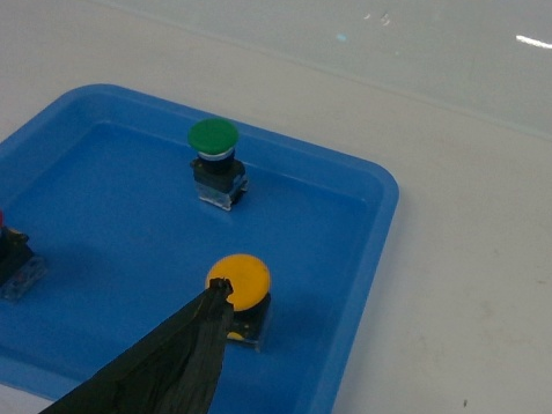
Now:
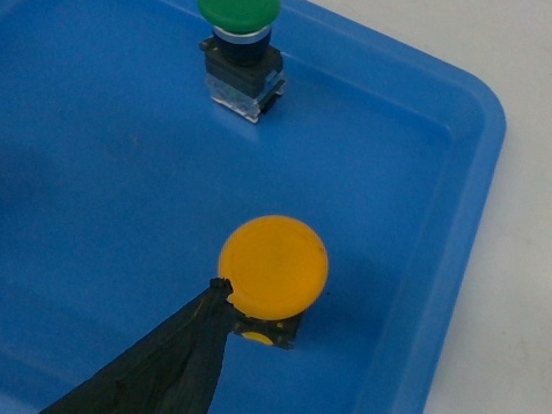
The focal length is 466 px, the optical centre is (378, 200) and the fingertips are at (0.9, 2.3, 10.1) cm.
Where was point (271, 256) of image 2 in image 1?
[235, 275]
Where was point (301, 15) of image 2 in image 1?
[257, 138]
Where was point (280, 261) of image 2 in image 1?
[241, 278]
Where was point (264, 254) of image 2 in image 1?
[231, 275]
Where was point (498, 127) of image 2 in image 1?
[393, 194]
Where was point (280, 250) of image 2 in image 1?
[241, 271]
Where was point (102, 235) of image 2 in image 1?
[129, 291]
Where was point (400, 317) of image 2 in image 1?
[331, 325]
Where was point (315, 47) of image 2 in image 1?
[268, 157]
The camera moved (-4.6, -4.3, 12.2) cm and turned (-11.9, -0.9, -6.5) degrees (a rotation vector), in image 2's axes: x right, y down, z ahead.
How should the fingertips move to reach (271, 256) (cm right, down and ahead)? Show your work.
In image 1: (235, 275)
Lens distortion: small
With the camera's turn undone = (235, 275) rotated by (11.9, 0.9, 6.5) degrees = (242, 162)
Disparity in y = 162 − 256 = -94 px
Pixels from centre = 162 − 200 = -38 px
Depth = (focal length × move down − pixels from centre × move ahead) ÷ disparity = (466 × (-4.3) − (-38) × 12.2) ÷ (-94) = (-2003.8 − (-463.6)) ÷ (-94) = -1540.2 ÷ (-94) = 16.4 cm
Right of the camera = (x − centre x) × depth ÷ focal length = (271 − 378) × 16.4 ÷ 466 = -3.8 cm
Down from the camera = (y − centre y) × depth ÷ focal length = (256 − 200) × 16.4 ÷ 466 = 2.0 cm
From the fingertips = (right, down, depth) − fingertips = (-3.8, 2.0, 16.4) − (0.9, 2.3, 10.1) = (-4.7, -0.3, 6.3) cm
Is that point where the fingertips would close? no
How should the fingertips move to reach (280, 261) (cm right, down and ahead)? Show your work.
In image 1: (241, 278)
Lens distortion: small
With the camera's turn undone = (241, 278) rotated by (11.9, 0.9, 6.5) degrees = (248, 165)
Disparity in y = 165 − 261 = -96 px
Pixels from centre = 165 − 200 = -35 px
Depth = (focal length × move down − pixels from centre × move ahead) ÷ disparity = (466 × (-4.3) − (-35) × 12.2) ÷ (-96) = (-2003.8 − (-427)) ÷ (-96) = -1576.8 ÷ (-96) = 16.4 cm
Right of the camera = (x − centre x) × depth ÷ focal length = (280 − 378) × 16.4 ÷ 466 = -3.4 cm
Down from the camera = (y − centre y) × depth ÷ focal length = (261 − 200) × 16.4 ÷ 466 = 2.1 cm
From the fingertips = (right, down, depth) − fingertips = (-3.4, 2.1, 16.4) − (0.9, 2.3, 10.1) = (-4.3, -0.2, 6.3) cm
Is that point where the fingertips would close? no
